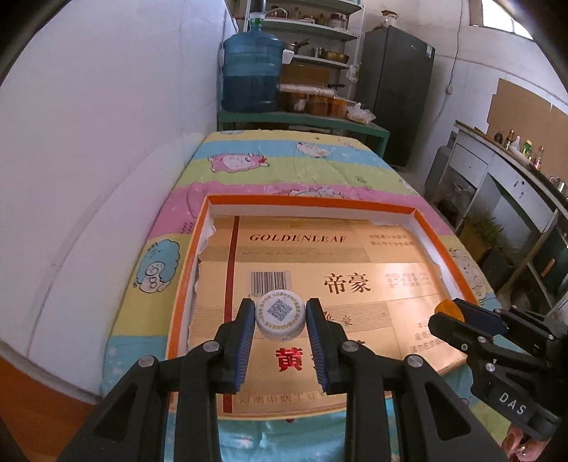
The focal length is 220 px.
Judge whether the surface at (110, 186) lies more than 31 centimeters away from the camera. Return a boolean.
False
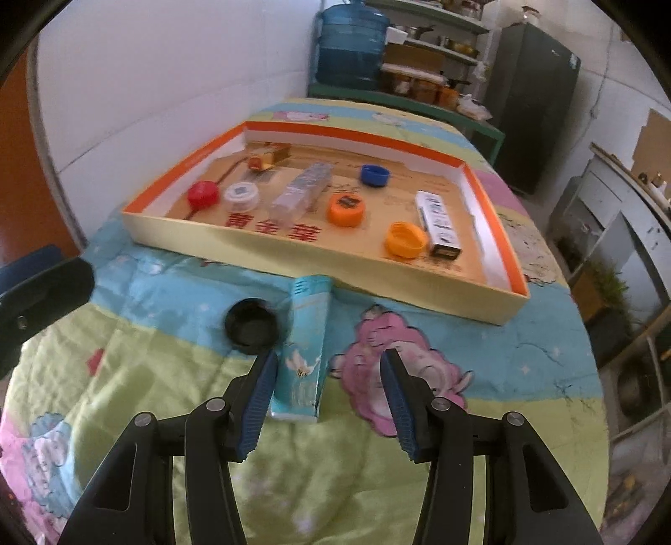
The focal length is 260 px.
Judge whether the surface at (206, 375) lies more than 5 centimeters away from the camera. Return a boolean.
True
